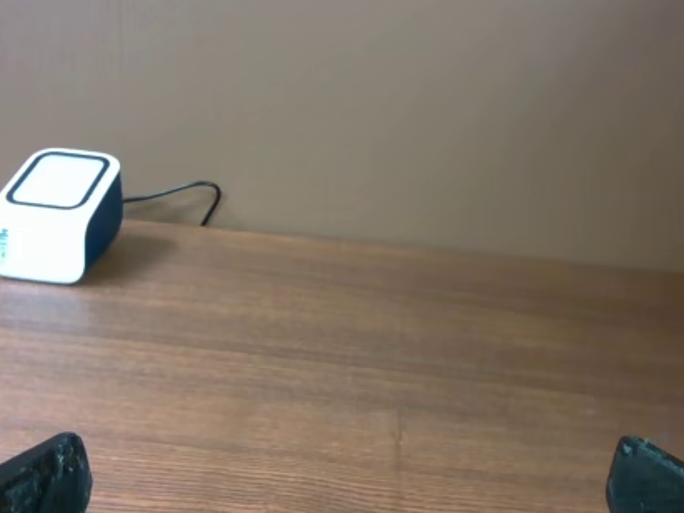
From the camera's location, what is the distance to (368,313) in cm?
49.5

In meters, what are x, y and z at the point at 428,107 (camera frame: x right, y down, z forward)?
(0.093, -0.160, 0.579)

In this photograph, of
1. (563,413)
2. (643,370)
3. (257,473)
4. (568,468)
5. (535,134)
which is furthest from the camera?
(535,134)

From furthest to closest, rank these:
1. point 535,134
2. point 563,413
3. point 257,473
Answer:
1. point 535,134
2. point 563,413
3. point 257,473

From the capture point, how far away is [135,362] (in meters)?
0.399

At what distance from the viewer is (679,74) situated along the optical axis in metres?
0.561

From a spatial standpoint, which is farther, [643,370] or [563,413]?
[643,370]

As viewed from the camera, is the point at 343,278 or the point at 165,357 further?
the point at 343,278

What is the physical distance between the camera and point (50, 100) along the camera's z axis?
58.0 centimetres

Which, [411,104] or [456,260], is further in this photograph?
[456,260]

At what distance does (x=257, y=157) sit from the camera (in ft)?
1.982

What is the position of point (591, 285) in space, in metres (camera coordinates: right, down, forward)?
(0.281, 0.033, 0.602)

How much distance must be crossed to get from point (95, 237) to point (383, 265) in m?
0.287

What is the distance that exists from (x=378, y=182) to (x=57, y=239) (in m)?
0.330

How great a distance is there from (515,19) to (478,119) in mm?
103

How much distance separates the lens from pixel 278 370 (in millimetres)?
408

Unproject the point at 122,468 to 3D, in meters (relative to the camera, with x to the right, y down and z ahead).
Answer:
(-0.127, 0.123, 0.312)

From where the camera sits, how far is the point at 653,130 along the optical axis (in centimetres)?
58.5

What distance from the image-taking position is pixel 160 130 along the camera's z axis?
0.593 meters

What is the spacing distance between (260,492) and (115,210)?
335mm

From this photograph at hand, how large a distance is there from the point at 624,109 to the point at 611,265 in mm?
189

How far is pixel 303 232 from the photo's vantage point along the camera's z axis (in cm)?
64.1

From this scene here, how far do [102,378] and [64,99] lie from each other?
1.144 feet
